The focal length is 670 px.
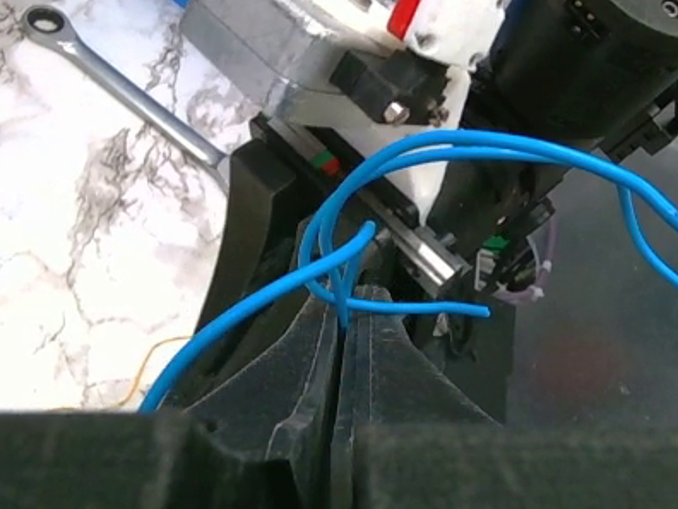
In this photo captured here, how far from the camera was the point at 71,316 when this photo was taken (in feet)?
1.451

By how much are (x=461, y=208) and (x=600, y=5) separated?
79mm

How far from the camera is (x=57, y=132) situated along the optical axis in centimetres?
49.5

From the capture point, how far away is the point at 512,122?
0.224 meters

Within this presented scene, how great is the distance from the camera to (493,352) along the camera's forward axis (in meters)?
0.557

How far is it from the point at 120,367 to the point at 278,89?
34.1 centimetres

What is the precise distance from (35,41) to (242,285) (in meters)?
0.404

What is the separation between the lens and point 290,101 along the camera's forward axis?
143mm

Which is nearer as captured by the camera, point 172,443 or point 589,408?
point 172,443

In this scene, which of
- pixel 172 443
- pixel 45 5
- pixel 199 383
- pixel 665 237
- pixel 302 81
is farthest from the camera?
pixel 665 237

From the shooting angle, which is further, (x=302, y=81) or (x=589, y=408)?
(x=589, y=408)

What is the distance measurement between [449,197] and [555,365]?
1.335 feet

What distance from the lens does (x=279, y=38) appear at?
139 millimetres

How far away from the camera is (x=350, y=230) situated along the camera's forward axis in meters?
0.182

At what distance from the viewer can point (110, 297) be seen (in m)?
0.457

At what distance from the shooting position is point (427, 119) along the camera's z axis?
0.503ft

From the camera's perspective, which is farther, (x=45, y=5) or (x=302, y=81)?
(x=45, y=5)

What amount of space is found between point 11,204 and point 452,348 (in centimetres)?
34.0

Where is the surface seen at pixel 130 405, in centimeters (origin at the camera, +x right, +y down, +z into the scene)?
(-12.9, 9.4, 43.3)

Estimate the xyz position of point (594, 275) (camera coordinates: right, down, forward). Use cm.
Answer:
(25.2, 2.0, 64.6)

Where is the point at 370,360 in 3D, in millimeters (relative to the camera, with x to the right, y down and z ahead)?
(5, 16, 100)

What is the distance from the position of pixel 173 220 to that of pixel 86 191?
6.3 cm

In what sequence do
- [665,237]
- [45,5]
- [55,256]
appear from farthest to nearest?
[665,237]
[45,5]
[55,256]
